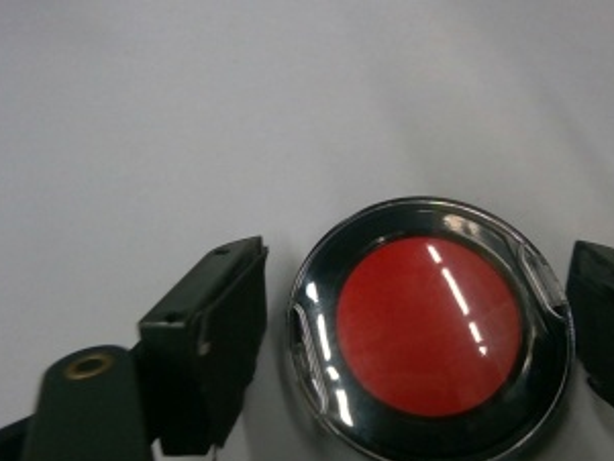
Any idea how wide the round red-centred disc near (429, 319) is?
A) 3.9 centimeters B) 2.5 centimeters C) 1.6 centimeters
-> A) 3.9 centimeters
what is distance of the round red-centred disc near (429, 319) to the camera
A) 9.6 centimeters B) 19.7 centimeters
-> A) 9.6 centimeters
